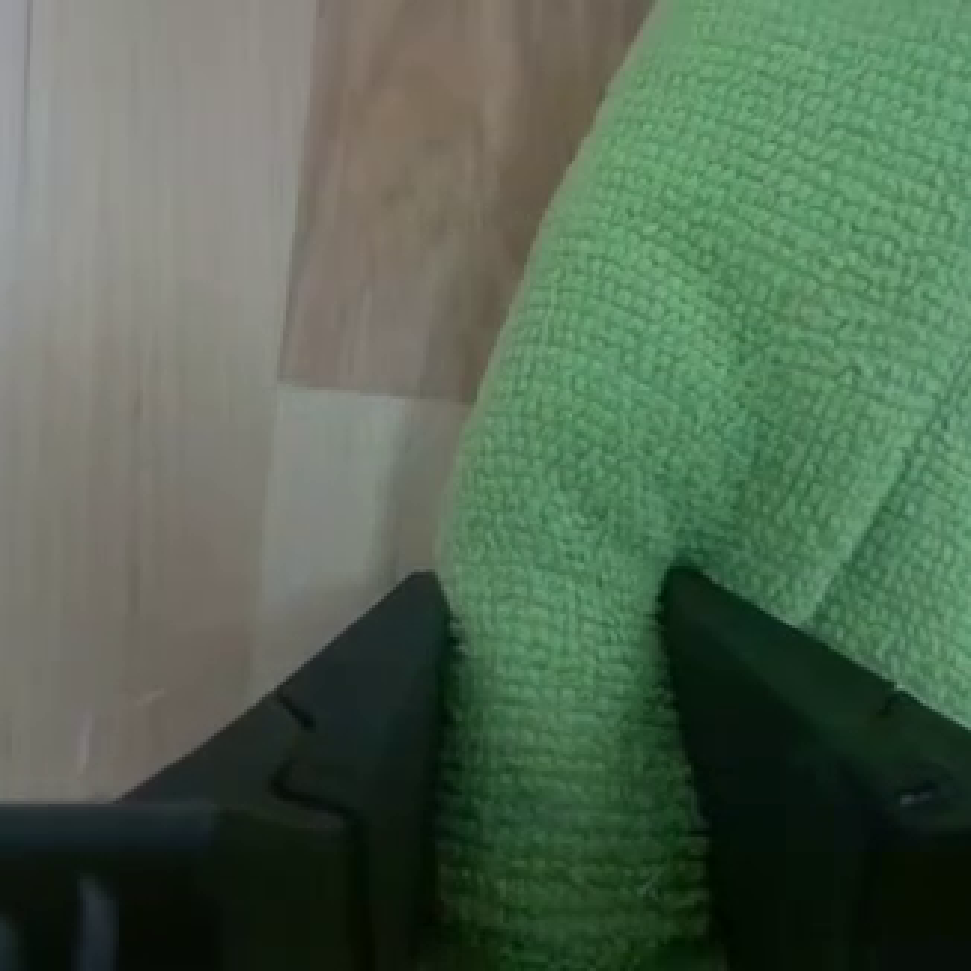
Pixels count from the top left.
vertical offset, wrist-cam image, gripper line to the green towel at pixel (x=564, y=507)
Reply in plain English.
It's 1.7 centimeters up.

Find the depth of the green towel at pixel (x=564, y=507). Reply in plain English.
Depth: 9.3 centimeters.

